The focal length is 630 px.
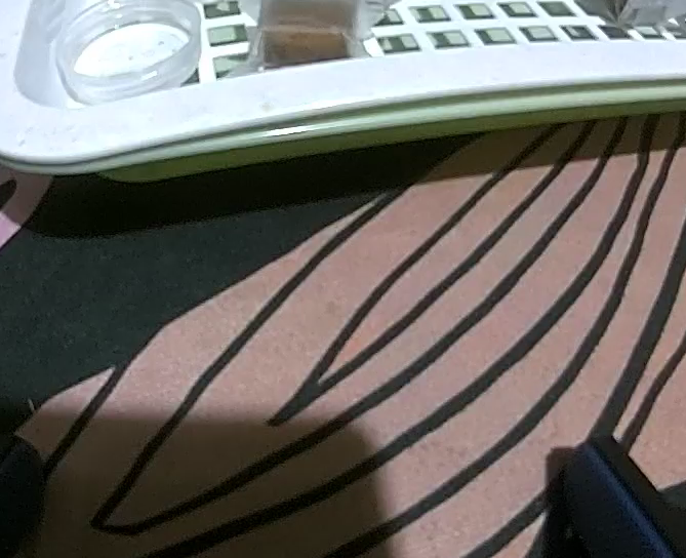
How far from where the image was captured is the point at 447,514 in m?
0.11

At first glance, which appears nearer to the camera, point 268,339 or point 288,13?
point 268,339

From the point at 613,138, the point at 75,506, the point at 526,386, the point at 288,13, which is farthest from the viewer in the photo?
the point at 613,138

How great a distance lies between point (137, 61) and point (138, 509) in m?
0.12

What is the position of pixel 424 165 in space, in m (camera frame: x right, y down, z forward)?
(0.021, -0.029, 0.161)

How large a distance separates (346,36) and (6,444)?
0.12 meters

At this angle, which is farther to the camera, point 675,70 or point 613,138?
point 613,138

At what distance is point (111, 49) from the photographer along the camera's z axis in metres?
0.17

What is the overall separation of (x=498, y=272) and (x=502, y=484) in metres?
0.05

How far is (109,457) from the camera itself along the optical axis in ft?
0.37

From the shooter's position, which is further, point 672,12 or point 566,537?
point 672,12

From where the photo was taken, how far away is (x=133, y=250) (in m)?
0.14

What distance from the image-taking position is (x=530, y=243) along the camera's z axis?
0.486 ft

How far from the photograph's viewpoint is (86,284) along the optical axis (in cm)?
13.5

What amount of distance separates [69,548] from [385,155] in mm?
120

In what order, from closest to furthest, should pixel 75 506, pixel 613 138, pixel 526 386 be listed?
1. pixel 75 506
2. pixel 526 386
3. pixel 613 138

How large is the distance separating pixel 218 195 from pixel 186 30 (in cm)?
5.7

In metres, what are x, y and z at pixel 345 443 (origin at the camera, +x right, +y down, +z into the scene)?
(0.001, 0.032, 0.118)

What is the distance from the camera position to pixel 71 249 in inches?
5.53

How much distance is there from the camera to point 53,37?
15.5cm

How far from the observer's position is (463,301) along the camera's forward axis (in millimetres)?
138

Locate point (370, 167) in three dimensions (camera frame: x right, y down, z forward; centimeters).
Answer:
(0.7, -2.9, 16.0)

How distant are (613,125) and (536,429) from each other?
4.09 inches
